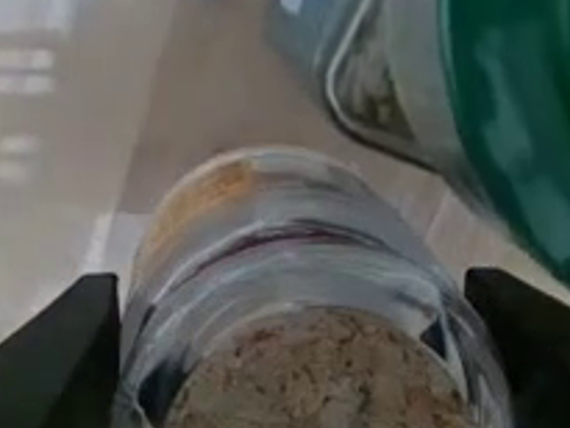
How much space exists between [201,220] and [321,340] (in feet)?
0.108

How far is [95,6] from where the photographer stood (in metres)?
0.152

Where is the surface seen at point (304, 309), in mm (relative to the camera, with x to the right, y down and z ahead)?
(1, 8, 77)

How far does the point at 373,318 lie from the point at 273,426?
0.012m

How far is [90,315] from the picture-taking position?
0.302 ft

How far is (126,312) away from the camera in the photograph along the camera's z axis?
98 millimetres

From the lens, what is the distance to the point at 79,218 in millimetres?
164

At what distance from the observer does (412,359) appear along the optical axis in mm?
77

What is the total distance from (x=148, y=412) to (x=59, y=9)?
0.307 feet

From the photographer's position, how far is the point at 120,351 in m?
0.091

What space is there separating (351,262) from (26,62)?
92 millimetres

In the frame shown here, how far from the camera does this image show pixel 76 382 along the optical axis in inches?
3.05

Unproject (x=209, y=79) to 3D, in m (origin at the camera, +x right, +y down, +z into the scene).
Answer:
(-0.014, -0.024, 0.158)

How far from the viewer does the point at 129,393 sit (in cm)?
8.4

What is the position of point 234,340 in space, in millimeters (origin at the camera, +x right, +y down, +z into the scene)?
(-4, 10, 75)

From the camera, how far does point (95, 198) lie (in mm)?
163

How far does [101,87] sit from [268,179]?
0.055m
